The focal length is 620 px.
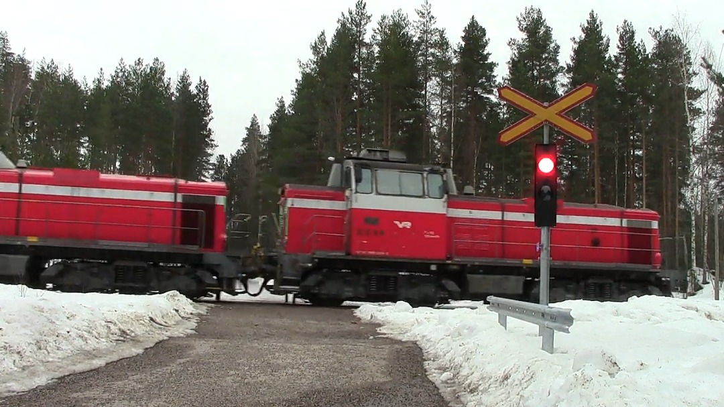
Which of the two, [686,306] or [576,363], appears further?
[686,306]

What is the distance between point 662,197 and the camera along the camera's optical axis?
1426 inches

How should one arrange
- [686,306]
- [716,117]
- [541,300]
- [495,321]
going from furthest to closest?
[716,117], [686,306], [495,321], [541,300]

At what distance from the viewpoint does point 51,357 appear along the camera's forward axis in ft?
21.2

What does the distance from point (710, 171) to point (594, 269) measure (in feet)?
62.9

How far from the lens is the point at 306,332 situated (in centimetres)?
1018

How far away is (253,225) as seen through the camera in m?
18.1

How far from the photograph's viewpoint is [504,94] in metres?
7.74

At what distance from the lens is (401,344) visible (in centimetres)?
889

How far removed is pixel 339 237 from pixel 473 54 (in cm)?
2165

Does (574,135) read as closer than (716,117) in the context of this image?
Yes

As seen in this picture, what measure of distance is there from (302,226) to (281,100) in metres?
38.2

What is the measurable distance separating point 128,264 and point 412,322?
7.62 m

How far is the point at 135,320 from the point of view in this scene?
9.09 meters

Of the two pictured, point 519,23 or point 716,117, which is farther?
point 519,23

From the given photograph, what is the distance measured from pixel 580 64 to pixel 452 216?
2225cm

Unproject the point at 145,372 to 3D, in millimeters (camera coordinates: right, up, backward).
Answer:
(-2245, -1749, -6414)

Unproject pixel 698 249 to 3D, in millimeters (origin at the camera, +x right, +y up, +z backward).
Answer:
(23368, -3169, -43062)

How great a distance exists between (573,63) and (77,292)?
2998cm

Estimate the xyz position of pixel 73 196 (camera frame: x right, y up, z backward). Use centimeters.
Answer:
(-708, 18, -1520)

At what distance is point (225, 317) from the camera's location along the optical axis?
38.9 feet

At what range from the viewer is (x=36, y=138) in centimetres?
4038

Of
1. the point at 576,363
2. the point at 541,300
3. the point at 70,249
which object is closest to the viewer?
the point at 576,363
